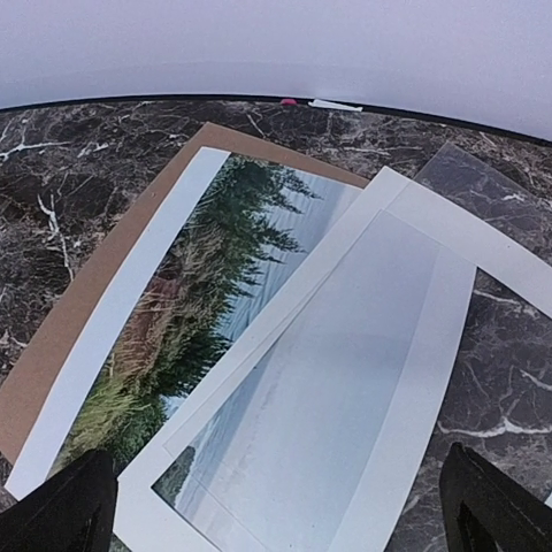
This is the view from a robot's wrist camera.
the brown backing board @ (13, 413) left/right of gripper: Left
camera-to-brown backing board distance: 29cm
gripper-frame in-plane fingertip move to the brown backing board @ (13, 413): Left by 25cm / down by 15cm
